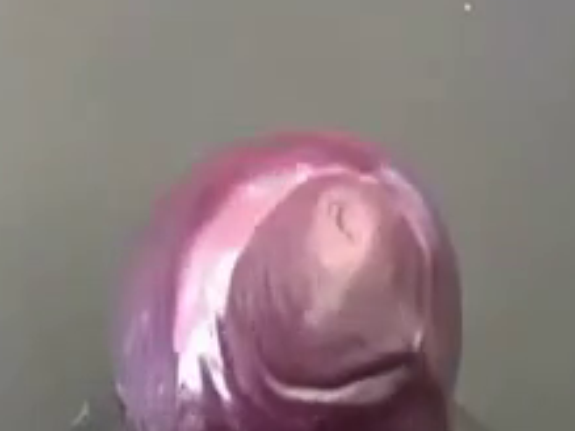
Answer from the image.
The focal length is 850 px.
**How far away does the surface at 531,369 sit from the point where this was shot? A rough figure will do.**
Around 150 millimetres

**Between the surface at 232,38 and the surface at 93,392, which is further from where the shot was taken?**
The surface at 232,38

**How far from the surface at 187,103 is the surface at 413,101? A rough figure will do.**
Around 41 millimetres

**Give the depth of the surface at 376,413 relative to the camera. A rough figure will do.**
Around 76 millimetres

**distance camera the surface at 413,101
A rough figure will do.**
Around 160 millimetres

